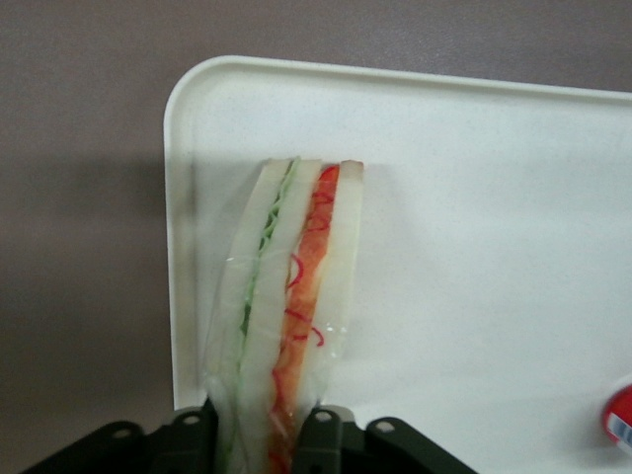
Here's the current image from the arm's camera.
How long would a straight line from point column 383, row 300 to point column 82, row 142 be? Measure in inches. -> About 7.0 in
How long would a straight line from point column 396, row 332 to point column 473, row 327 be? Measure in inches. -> About 1.8 in
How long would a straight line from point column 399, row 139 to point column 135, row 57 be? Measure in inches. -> About 5.3 in
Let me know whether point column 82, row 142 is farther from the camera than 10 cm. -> Yes
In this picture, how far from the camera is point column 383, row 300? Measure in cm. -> About 21.8 cm
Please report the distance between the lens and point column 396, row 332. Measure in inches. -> About 8.8 in
